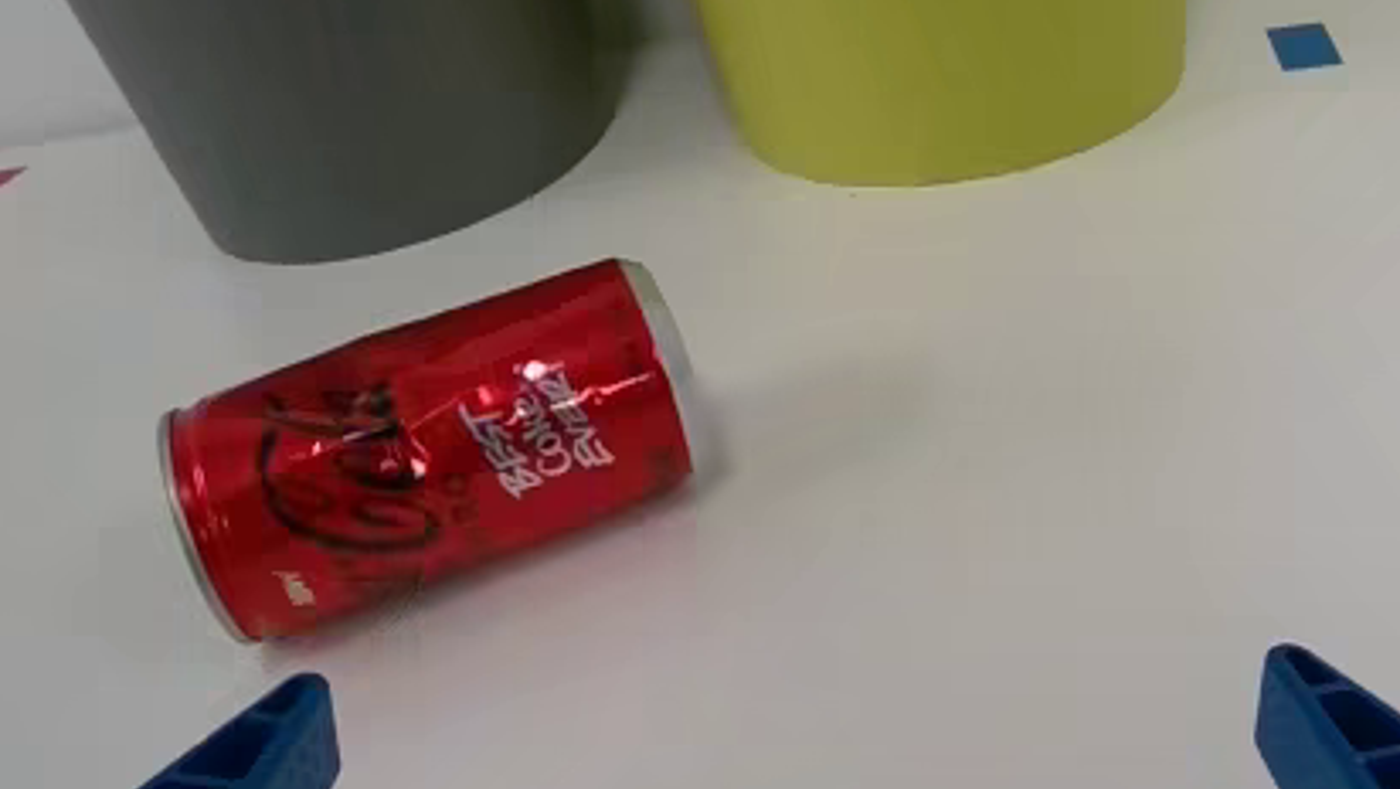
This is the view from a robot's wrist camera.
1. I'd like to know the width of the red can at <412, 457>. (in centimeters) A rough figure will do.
It's about 5 cm across.
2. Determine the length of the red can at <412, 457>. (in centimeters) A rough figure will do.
My estimate is 10 cm.
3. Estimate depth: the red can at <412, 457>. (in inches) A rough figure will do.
About 10 in.
